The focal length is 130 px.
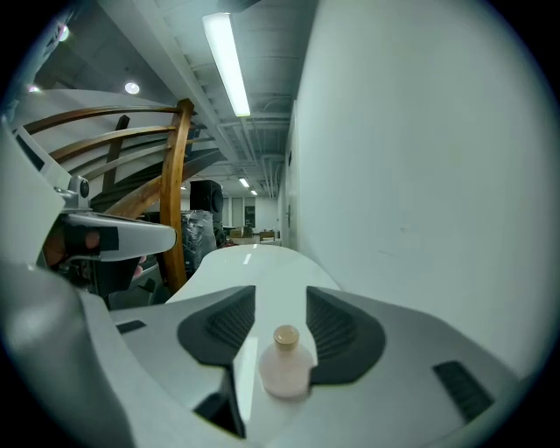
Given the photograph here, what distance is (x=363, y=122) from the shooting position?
9.54 inches

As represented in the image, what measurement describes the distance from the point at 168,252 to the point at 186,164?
3.469 ft

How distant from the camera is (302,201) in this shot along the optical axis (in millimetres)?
951

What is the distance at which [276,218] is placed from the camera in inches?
172.93

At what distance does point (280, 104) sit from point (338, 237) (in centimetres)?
191.8

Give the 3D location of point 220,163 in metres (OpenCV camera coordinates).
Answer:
(-1.477, -1.462, 2.873)

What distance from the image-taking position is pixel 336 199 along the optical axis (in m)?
0.429

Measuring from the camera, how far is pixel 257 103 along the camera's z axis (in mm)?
1378

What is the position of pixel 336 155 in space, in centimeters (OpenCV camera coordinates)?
(18.9, -23.3, 40.3)

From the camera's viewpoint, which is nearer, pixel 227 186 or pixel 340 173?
pixel 340 173

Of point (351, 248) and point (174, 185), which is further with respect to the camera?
point (174, 185)

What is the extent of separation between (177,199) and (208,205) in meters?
1.206

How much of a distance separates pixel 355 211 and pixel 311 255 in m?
0.454

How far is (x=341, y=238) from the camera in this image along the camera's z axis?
1.289 ft

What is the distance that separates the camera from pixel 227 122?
58.87 inches

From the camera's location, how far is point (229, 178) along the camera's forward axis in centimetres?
350.6

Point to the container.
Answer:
[285,364]

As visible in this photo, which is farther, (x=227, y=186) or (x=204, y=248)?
(x=227, y=186)
